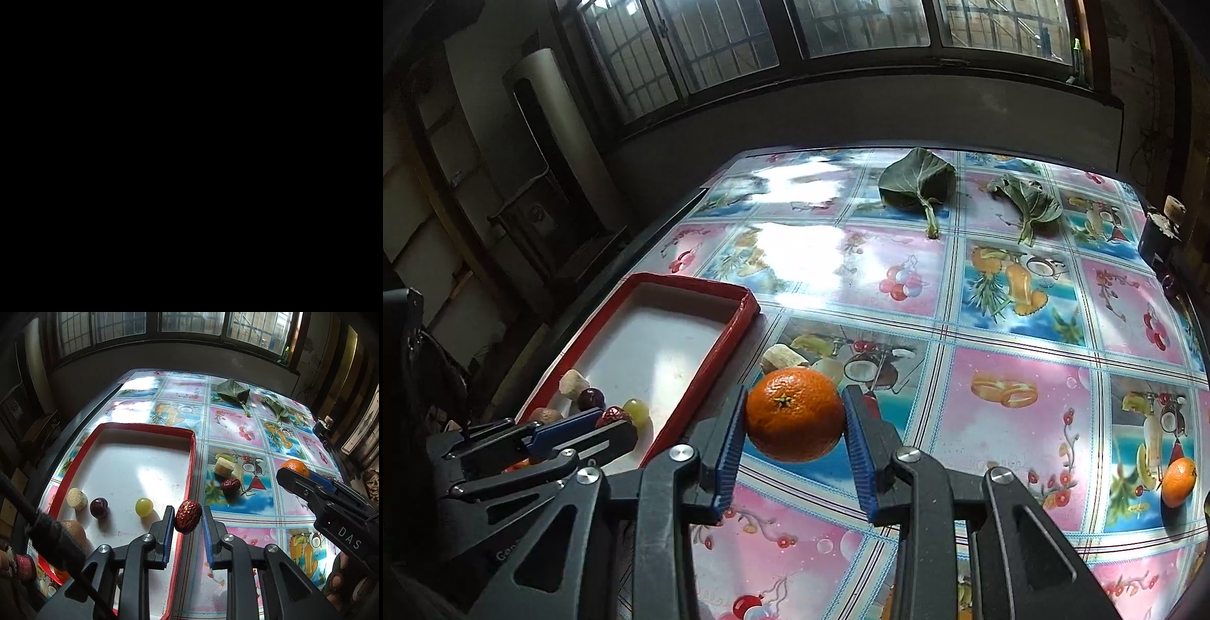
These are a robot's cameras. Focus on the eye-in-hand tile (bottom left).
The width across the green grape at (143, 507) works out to 2.3cm.
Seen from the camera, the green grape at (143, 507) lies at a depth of 17.4cm.
